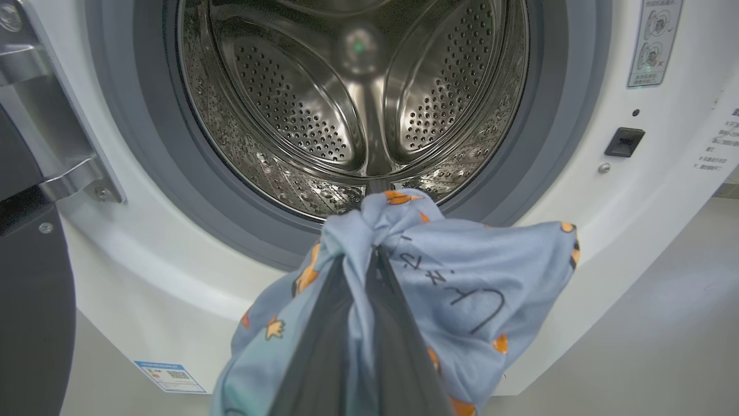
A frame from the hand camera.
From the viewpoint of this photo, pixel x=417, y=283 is 9.9 centimetres away.
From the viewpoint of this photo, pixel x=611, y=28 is 15.9 centimetres away.
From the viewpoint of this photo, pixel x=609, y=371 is 51.2 centimetres away.
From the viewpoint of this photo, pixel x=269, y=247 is 26.2 centimetres away.
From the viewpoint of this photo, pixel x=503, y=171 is 23.7 centimetres away.
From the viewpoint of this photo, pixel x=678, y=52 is 16.3 centimetres away.
